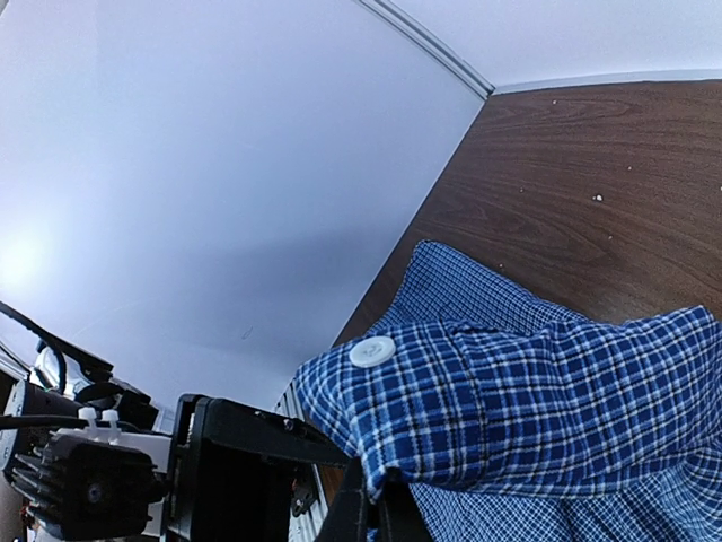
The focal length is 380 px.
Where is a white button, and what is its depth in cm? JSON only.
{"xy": [375, 350], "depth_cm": 10.1}
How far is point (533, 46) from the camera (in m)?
0.472
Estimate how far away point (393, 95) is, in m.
0.658
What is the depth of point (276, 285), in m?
0.699
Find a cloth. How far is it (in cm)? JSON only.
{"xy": [533, 422], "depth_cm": 9.0}
